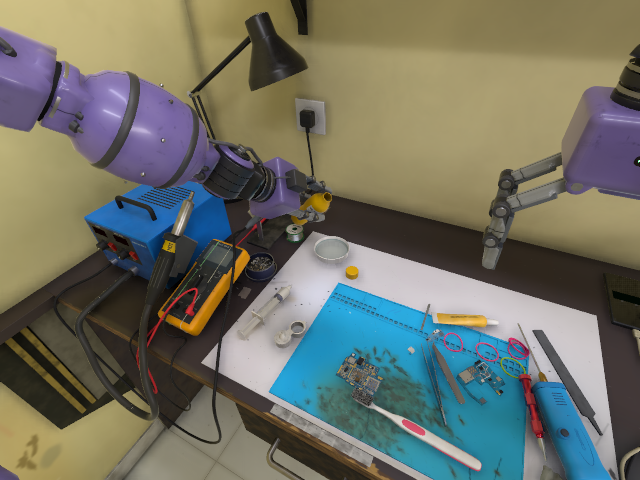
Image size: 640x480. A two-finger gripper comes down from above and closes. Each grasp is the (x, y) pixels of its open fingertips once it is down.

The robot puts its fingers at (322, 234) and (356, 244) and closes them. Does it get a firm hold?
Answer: No

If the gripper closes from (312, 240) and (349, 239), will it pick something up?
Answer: No

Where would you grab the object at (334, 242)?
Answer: [[312, 252], [351, 252]]

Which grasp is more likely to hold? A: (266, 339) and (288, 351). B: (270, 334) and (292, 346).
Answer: B

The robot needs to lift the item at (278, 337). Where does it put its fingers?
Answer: [[279, 350], [298, 318]]

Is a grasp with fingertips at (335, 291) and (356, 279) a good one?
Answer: No

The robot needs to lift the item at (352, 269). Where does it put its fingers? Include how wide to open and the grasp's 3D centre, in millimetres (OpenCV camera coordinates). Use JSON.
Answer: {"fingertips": [[341, 273], [363, 274]], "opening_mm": 48, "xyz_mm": [69, 73, 718]}

